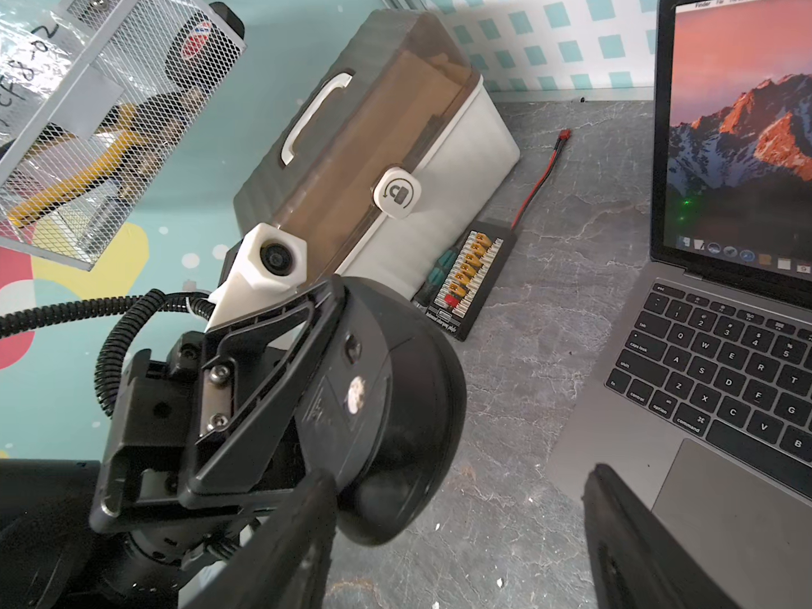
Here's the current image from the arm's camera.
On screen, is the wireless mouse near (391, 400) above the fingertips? Yes.
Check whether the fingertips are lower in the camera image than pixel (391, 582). No.
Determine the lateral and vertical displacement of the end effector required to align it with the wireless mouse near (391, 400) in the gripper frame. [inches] Just 0.7 inches left and 0.8 inches up.
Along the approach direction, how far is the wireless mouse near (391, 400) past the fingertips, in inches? Approximately 0.4 inches.
